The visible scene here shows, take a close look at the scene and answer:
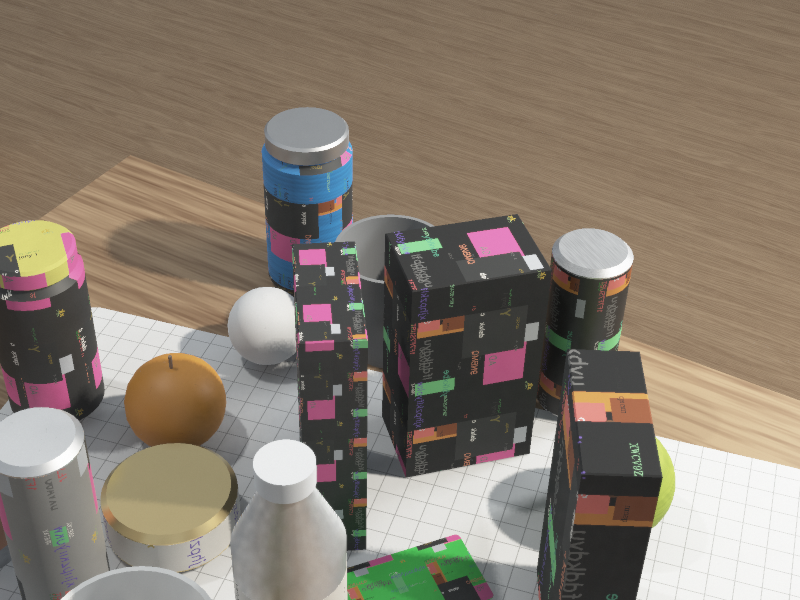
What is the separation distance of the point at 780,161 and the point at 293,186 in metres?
1.642

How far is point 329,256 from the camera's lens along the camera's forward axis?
746 mm

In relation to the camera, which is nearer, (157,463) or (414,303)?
(414,303)

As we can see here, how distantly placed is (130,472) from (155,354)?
156mm

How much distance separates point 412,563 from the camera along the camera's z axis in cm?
79.0

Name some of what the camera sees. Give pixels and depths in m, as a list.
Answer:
- ball (263,326): 0.894 m
- can (170,507): 0.776 m

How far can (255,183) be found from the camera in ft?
7.418

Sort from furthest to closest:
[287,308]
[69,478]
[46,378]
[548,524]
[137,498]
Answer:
[287,308]
[46,378]
[137,498]
[548,524]
[69,478]

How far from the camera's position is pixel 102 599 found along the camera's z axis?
2.216 feet

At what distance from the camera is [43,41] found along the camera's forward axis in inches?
104.74

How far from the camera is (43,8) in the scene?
277.9 cm

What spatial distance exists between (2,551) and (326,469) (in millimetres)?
209

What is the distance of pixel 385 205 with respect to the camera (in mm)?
2216

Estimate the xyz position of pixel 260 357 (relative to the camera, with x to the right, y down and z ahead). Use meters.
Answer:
(-0.100, 0.041, 0.905)

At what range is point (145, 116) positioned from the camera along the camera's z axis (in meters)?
2.433

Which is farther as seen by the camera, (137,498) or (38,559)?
(137,498)

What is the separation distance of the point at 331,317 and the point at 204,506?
16.2 centimetres

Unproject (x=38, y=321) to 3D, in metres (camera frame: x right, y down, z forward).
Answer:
(-0.231, 0.014, 0.811)
